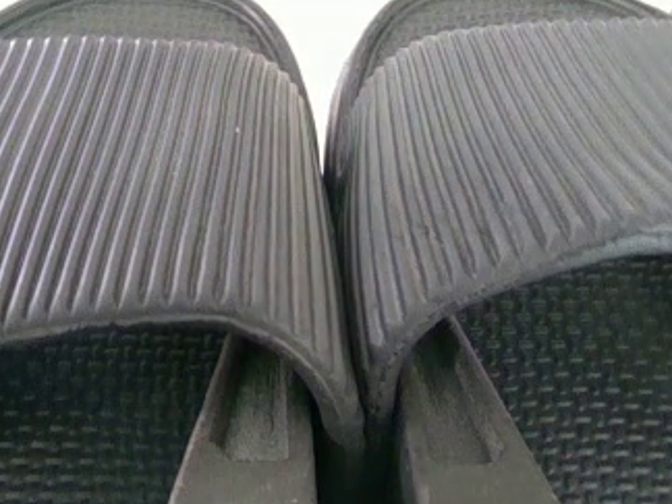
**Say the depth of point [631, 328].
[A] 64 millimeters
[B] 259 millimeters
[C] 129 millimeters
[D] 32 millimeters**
[C] 129 millimeters

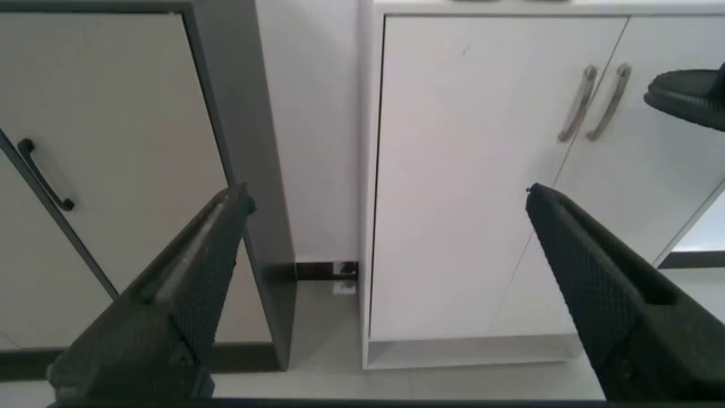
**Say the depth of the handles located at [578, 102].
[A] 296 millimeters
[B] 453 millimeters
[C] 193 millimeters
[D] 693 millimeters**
[B] 453 millimeters

